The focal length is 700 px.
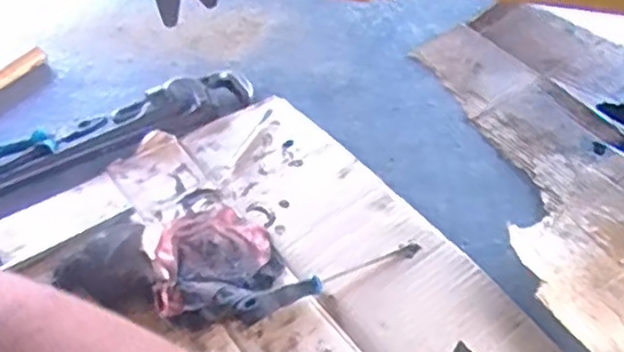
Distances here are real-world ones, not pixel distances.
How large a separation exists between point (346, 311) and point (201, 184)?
27.6 cm

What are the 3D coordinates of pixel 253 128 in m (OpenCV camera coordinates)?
(-0.083, -0.067, 0.989)

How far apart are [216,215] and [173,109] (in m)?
0.213

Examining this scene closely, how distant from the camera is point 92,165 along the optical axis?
970 mm

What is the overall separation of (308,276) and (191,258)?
0.137 metres

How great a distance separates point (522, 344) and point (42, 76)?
82.4cm

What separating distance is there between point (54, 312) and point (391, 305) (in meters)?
0.581

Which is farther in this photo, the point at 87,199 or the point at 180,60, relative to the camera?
the point at 180,60

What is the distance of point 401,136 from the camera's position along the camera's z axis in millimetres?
1022

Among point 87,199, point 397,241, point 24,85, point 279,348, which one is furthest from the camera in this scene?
point 24,85

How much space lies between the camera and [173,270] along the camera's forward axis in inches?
31.29

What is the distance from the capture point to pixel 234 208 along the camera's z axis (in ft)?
2.923

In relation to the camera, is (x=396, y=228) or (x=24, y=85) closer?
(x=396, y=228)

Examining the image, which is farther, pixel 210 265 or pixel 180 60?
pixel 180 60

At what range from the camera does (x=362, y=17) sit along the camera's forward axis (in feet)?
3.927

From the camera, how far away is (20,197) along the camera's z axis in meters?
0.951

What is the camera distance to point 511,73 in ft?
3.617

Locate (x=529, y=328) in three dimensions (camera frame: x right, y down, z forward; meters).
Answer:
(0.233, 0.164, 0.754)

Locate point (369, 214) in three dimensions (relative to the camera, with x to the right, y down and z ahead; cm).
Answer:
(7.1, 4.7, 86.3)

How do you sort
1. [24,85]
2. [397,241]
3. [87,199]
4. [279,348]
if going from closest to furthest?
[279,348] → [397,241] → [87,199] → [24,85]

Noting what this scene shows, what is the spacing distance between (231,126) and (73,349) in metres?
0.790

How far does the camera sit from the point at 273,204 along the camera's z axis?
2.936ft

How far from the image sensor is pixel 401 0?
1186mm
